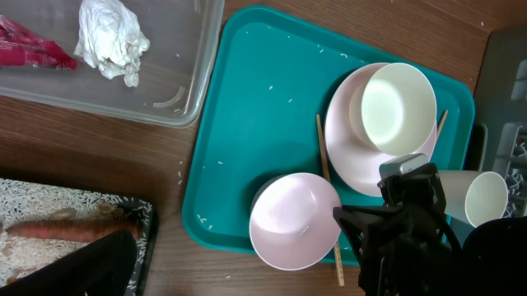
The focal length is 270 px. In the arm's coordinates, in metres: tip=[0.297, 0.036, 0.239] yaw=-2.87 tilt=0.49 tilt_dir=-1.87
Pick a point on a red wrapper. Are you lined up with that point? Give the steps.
Red wrapper: at (26, 50)
Where the gripper would land: (208, 166)
Gap right in the picture ≈ -0.170 m
Gap up in the picture ≈ 0.115 m
Picture right, in the arm's axes = (cos(yaw), sin(yaw)) = (cos(-2.87), sin(-2.87)) = (-0.963, -0.268)
Picture up, in the arm's axes = (-sin(yaw), cos(yaw)) = (0.268, -0.963)
Move = gap right * picture right + gap up * picture up = -0.170 * (-0.963, -0.268) + 0.115 * (0.268, -0.963) = (0.195, -0.065) m
New position = tip + move = (0.297, 0.036) + (0.195, -0.065) = (0.492, -0.029) m
Distance to move = sqrt(0.195^2 + (-0.065)^2) = 0.206 m
Lined up (within 0.02 m)? 0.206 >= 0.02, so no
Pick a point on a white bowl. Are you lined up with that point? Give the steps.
White bowl: at (293, 226)
Where the gripper would land: (208, 166)
Gap right in the picture ≈ 0.110 m
Gap up in the picture ≈ -0.083 m
Picture right, in the arm's axes = (cos(yaw), sin(yaw)) = (cos(-2.87), sin(-2.87)) = (-0.963, -0.268)
Picture up, in the arm's axes = (-sin(yaw), cos(yaw)) = (0.268, -0.963)
Move = gap right * picture right + gap up * picture up = 0.110 * (-0.963, -0.268) + (-0.083) * (0.268, -0.963) = (-0.128, 0.050) m
New position = tip + move = (0.297, 0.036) + (-0.128, 0.050) = (0.169, 0.086) m
Distance to move = sqrt((-0.128)^2 + 0.050^2) = 0.137 m
Lined up (within 0.02 m)? 0.137 >= 0.02, so no
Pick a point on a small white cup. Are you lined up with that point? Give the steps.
Small white cup: at (476, 193)
Where the gripper would land: (208, 166)
Gap right in the picture ≈ 0.341 m
Gap up in the picture ≈ -0.036 m
Picture right, in the arm's axes = (cos(yaw), sin(yaw)) = (cos(-2.87), sin(-2.87)) = (-0.963, -0.268)
Picture up, in the arm's axes = (-sin(yaw), cos(yaw)) = (0.268, -0.963)
Move = gap right * picture right + gap up * picture up = 0.341 * (-0.963, -0.268) + (-0.036) * (0.268, -0.963) = (-0.338, -0.057) m
New position = tip + move = (0.297, 0.036) + (-0.338, -0.057) = (-0.041, -0.021) m
Distance to move = sqrt((-0.338)^2 + (-0.057)^2) = 0.343 m
Lined up (within 0.02 m)? 0.343 >= 0.02, so no
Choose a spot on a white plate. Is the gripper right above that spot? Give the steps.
White plate: at (356, 159)
Where the gripper would land: (208, 166)
Gap right in the picture ≈ 0.205 m
Gap up in the picture ≈ 0.005 m
Picture right, in the arm's axes = (cos(yaw), sin(yaw)) = (cos(-2.87), sin(-2.87)) = (-0.963, -0.268)
Picture up, in the arm's axes = (-sin(yaw), cos(yaw)) = (0.268, -0.963)
Move = gap right * picture right + gap up * picture up = 0.205 * (-0.963, -0.268) + 0.005 * (0.268, -0.963) = (-0.196, -0.060) m
New position = tip + move = (0.297, 0.036) + (-0.196, -0.060) = (0.101, -0.024) m
Distance to move = sqrt((-0.196)^2 + (-0.060)^2) = 0.205 m
Lined up (within 0.02 m)? 0.205 >= 0.02, so no
